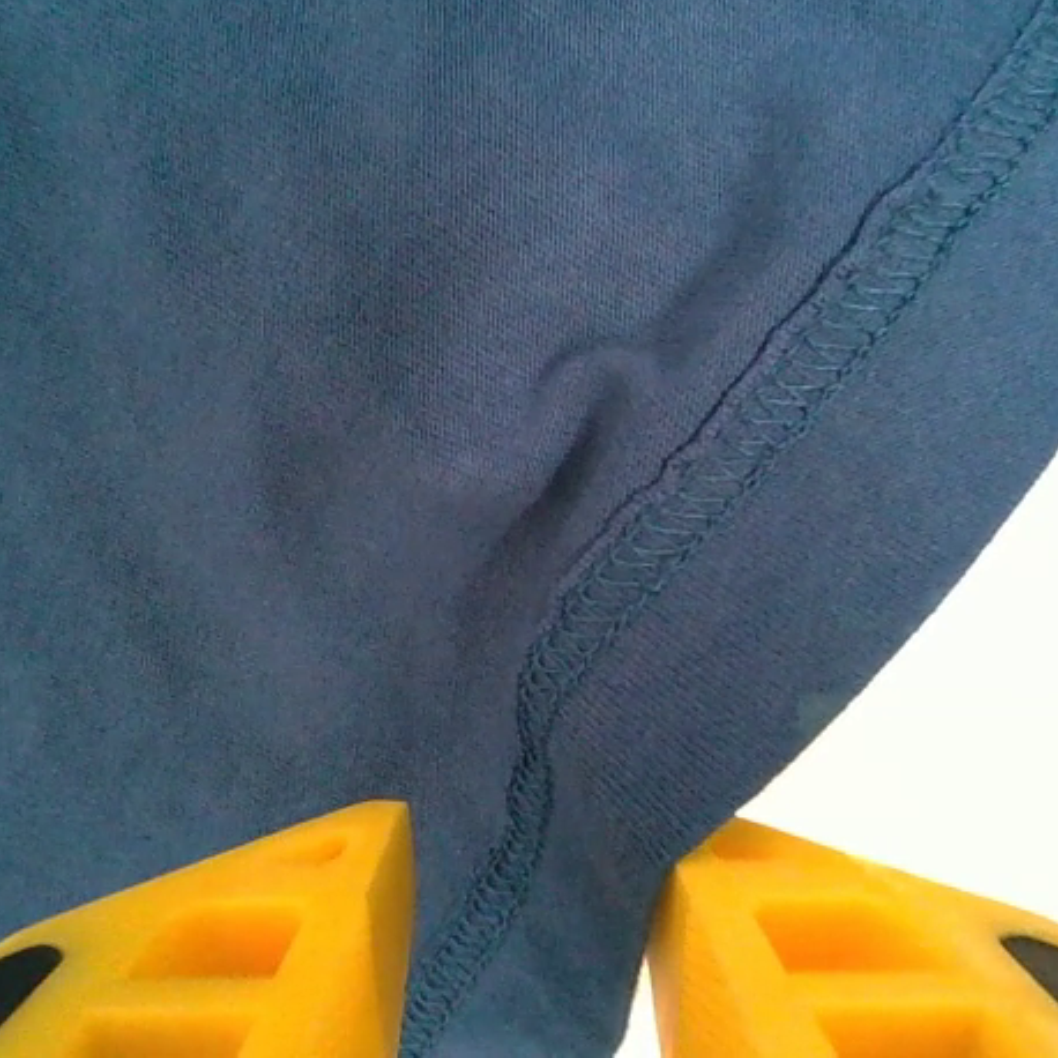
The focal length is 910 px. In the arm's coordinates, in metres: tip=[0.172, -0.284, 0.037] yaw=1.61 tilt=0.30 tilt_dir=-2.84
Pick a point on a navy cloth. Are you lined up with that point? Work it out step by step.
Navy cloth: pixel (451, 382)
Spot straight below the gripper: (525, 849)
Gap right in the image ≈ -0.007 m
Gap up in the image ≈ 0.047 m
Image right, in the arm's axes = (cos(yaw), sin(yaw)) = (cos(1.61), sin(1.61)) = (-0.039, 0.999)
Image up, in the arm's axes = (-sin(yaw), cos(yaw)) = (-0.999, -0.039)
Move = gap right × image right + gap up × image up = -0.007 × (-0.039, 0.999) + 0.047 × (-0.999, -0.039) = (-0.047, -0.009) m
New position = tip + move = (0.172, -0.284) + (-0.047, -0.009) = (0.125, -0.293) m
Length of the move = √((-0.047)² + (-0.009)²) = 0.048 m
Lined up (within 0.02 m)? 0.048 ≥ 0.02, so no
